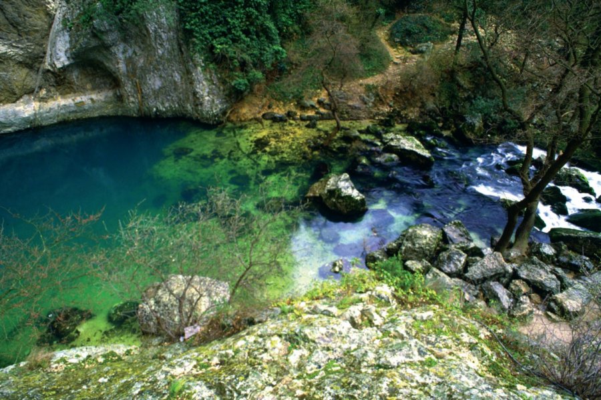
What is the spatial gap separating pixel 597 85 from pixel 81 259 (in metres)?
16.2

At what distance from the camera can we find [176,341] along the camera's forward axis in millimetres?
8625

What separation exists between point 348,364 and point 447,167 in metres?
14.4

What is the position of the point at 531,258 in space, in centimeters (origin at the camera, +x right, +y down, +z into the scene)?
(763, 193, 1175)

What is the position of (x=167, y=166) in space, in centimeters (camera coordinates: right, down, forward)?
(-685, -174, 1836)

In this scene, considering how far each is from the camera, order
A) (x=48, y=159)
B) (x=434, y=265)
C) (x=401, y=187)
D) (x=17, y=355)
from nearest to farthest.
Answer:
(x=17, y=355)
(x=434, y=265)
(x=401, y=187)
(x=48, y=159)

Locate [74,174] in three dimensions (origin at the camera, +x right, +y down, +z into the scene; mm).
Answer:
(-11733, -1335, 18453)

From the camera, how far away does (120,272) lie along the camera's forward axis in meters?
9.77

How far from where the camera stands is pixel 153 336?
9570 millimetres

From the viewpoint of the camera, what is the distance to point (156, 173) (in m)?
18.0

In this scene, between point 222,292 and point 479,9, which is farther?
point 479,9

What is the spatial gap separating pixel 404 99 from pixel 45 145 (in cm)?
2147

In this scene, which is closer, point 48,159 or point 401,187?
point 401,187

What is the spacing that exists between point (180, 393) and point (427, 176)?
14.7m

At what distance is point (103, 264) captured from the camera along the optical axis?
1033 cm

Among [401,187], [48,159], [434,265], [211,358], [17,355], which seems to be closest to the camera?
[211,358]

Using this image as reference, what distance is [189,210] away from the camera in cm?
1116

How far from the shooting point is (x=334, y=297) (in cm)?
952

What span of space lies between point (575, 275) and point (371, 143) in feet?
35.8

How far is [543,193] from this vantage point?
593 inches

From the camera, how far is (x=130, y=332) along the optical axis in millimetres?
9961

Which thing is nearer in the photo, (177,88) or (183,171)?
(183,171)

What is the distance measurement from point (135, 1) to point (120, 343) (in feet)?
59.5
